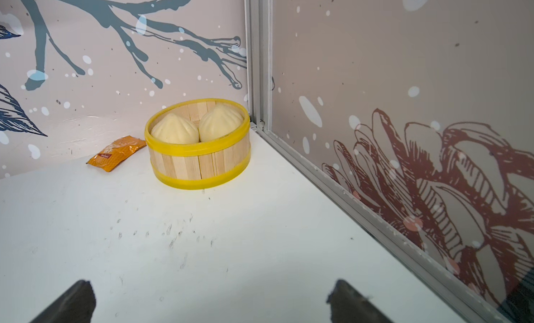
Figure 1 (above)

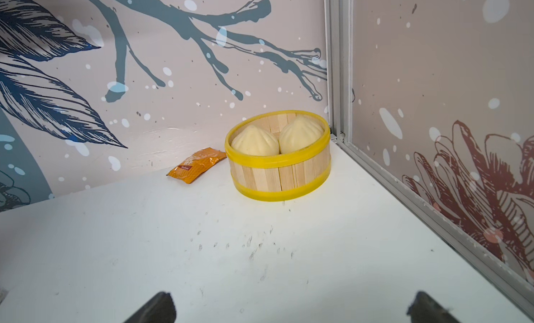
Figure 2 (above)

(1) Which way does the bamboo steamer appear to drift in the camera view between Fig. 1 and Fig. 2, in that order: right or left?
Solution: Right.
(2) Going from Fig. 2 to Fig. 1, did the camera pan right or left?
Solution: Right.
